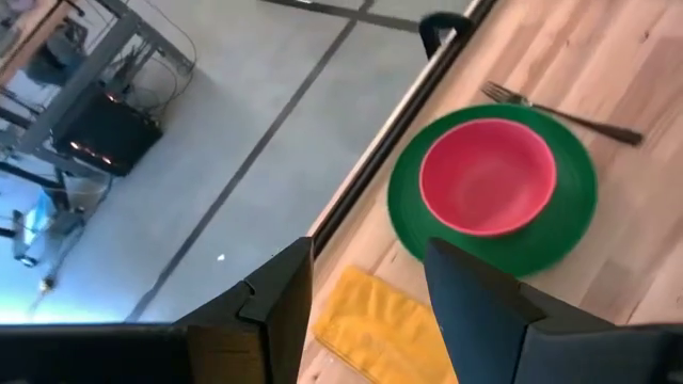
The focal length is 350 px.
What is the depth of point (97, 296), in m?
2.289
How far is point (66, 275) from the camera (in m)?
2.524
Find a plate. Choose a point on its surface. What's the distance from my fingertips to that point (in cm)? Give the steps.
Where the fingertips would meet: pixel (376, 255), depth ≈ 11.0 cm
Plate: pixel (572, 230), depth ≈ 38.4 cm
Forward = object depth − fingertip depth = 38.4 − 11.0 = 27.4 cm
Right of the fingertips ≈ 24.6 cm
Down from the fingertips ≈ 2.1 cm
Total distance = √(forward² + right² + down²) = √(27.4² + 24.6² + 2.1²) = 36.9 cm
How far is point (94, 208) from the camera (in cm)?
269.6
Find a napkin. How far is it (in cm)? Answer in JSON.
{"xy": [376, 319], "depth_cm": 44.8}
